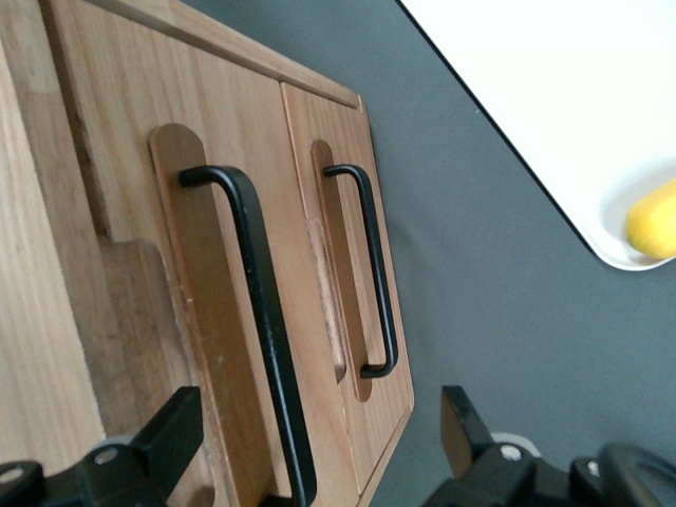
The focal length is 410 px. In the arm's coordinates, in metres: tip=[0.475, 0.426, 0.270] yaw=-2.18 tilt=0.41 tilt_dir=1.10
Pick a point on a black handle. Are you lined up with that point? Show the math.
Black handle: at (238, 187)
Spot straight below the gripper: (447, 256)
Gap right in the picture ≈ -0.039 m
Gap up in the picture ≈ 0.077 m
Picture right, in the arm's axes = (cos(yaw), sin(yaw)) = (cos(-2.18), sin(-2.18)) = (-0.572, -0.820)
Picture up, in the arm's axes = (-sin(yaw), cos(yaw)) = (0.820, -0.572)
Move = gap right × picture right + gap up × picture up = -0.039 × (-0.572, -0.820) + 0.077 × (0.820, -0.572) = (0.085, -0.012) m
Target = tip + move = (0.475, 0.426) + (0.085, -0.012) = (0.560, 0.414) m
Length of the move = √(0.085² + (-0.012)²) = 0.086 m
Lined up (within 0.02 m)? 0.086 ≥ 0.02, so no
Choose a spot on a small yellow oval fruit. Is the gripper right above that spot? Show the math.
Small yellow oval fruit: at (651, 217)
Spot straight below the gripper: (447, 256)
Gap right in the picture ≈ 0.158 m
Gap up in the picture ≈ 0.048 m
Picture right, in the arm's axes = (cos(yaw), sin(yaw)) = (cos(-2.18), sin(-2.18)) = (-0.572, -0.820)
Picture up, in the arm's axes = (-sin(yaw), cos(yaw)) = (0.820, -0.572)
Move = gap right × picture right + gap up × picture up = 0.158 × (-0.572, -0.820) + 0.048 × (0.820, -0.572) = (-0.051, -0.157) m
Target = tip + move = (0.475, 0.426) + (-0.051, -0.157) = (0.424, 0.269) m
Length of the move = √((-0.051)² + (-0.157)²) = 0.165 m
Lined up (within 0.02 m)? 0.165 ≥ 0.02, so no
